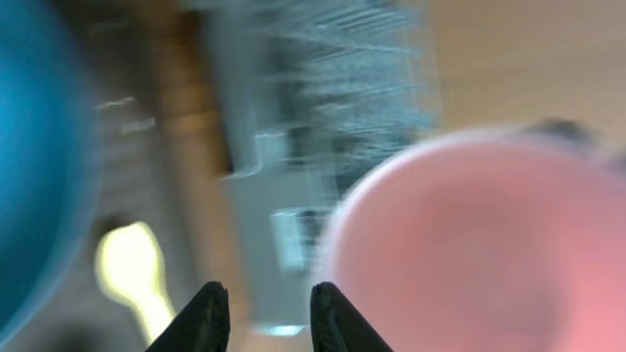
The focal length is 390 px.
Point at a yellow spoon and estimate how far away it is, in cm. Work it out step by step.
Position in the image: (128, 254)
Opposite edges: (106, 295), (164, 276)
Apparent size = sqrt((164 - 106)**2 + (295 - 276)**2) = 61 px
True size ~ 4.5 cm
Depth = focal length * true size / apparent size = 390 * 4.5 / 61 = 28.8 cm
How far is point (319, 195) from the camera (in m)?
0.33
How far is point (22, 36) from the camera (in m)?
0.19
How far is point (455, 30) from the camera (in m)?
0.75
